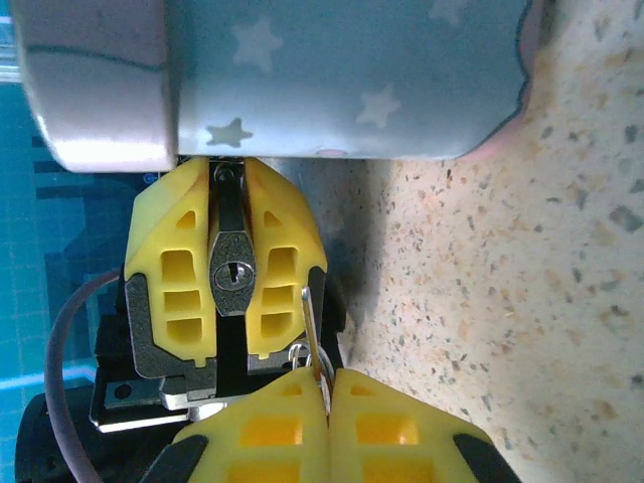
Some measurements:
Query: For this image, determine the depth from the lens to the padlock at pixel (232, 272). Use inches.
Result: 4.5
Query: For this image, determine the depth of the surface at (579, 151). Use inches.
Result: 2.6
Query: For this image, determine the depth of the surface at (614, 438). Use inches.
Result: 2.6
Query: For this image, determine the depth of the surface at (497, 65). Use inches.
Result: 2.6
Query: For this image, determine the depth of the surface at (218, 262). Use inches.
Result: 4.3
